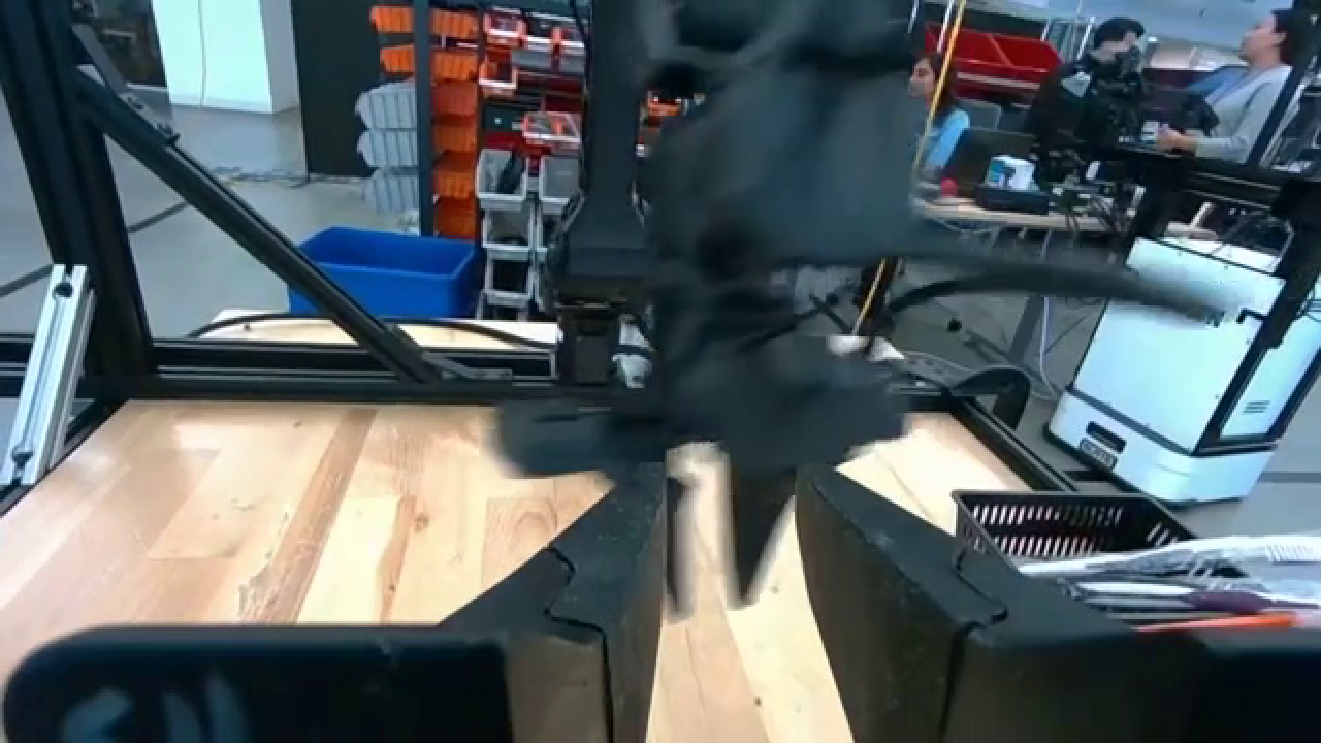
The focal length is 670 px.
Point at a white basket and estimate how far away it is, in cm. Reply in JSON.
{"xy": [387, 104], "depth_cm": 229.1}
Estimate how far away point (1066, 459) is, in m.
2.372
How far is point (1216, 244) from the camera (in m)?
2.029
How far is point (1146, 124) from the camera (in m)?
2.380
